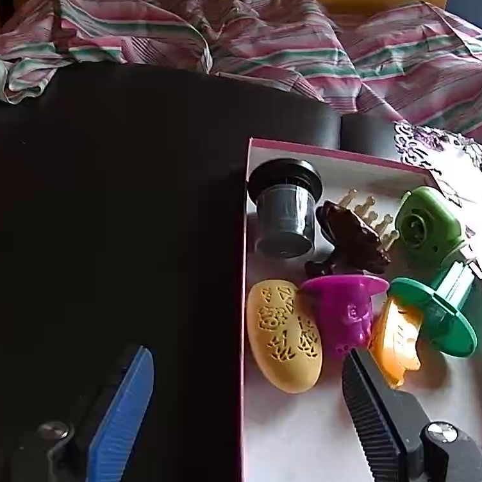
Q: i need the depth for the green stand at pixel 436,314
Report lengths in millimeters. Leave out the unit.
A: 239
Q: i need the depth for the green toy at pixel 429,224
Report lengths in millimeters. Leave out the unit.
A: 287
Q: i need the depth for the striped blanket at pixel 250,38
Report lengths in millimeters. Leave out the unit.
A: 649
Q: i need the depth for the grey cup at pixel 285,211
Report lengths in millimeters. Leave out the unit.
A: 271
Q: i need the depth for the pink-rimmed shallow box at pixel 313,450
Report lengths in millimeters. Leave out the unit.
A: 198
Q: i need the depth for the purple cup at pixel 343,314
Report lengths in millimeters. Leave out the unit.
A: 225
